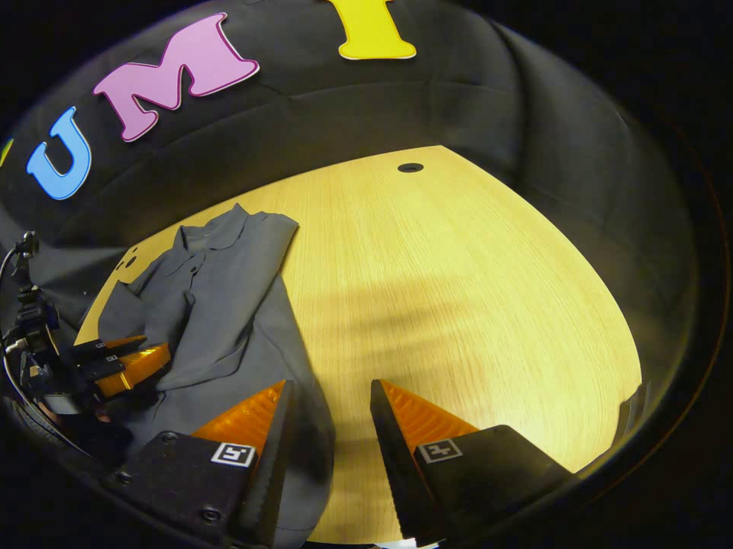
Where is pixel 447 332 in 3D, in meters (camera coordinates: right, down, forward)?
(0.076, 0.058, 0.211)

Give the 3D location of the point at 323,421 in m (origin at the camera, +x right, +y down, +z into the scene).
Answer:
(-0.029, 0.131, 0.159)

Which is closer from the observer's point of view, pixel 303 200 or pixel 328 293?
pixel 328 293

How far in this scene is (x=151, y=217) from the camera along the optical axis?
1.665 ft

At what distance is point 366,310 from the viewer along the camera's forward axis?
0.245 meters

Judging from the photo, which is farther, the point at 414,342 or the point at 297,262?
the point at 297,262

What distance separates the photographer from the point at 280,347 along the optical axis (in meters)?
0.210

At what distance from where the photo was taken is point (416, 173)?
444 mm

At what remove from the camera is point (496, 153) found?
0.502m

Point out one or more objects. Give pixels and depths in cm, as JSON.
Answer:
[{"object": "wooden table", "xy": [460, 290], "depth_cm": 24.1}, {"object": "grey collared shirt", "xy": [216, 304], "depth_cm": 26.8}]

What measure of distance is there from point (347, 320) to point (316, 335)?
0.116 feet

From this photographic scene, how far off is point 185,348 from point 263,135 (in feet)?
1.621

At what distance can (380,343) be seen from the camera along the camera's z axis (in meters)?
0.215

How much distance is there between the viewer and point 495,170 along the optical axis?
54.1 centimetres

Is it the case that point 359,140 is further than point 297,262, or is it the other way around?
point 359,140

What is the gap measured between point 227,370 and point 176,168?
55.2cm

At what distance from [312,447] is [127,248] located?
0.985 metres

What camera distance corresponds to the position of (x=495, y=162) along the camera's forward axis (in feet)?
1.719
